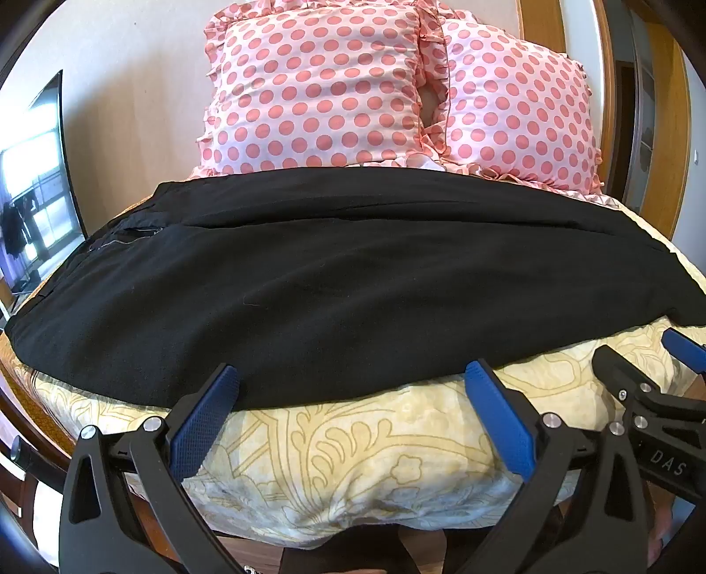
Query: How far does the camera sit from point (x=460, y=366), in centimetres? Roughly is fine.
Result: Its depth is about 11 centimetres.
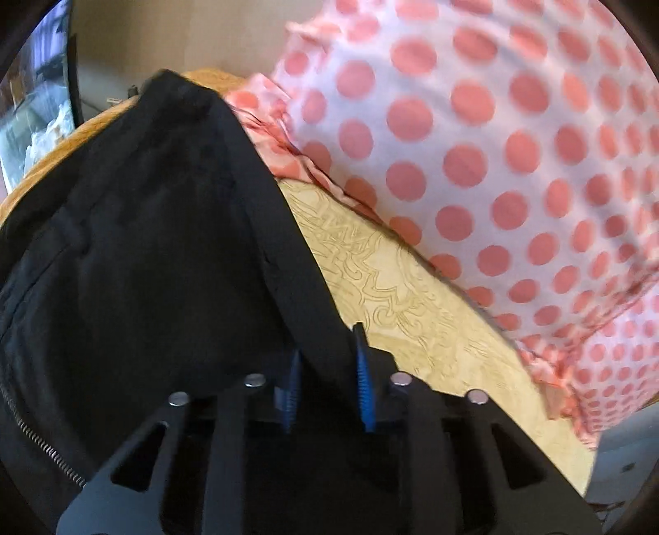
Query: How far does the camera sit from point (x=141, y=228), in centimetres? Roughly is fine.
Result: Its depth is about 12 centimetres.
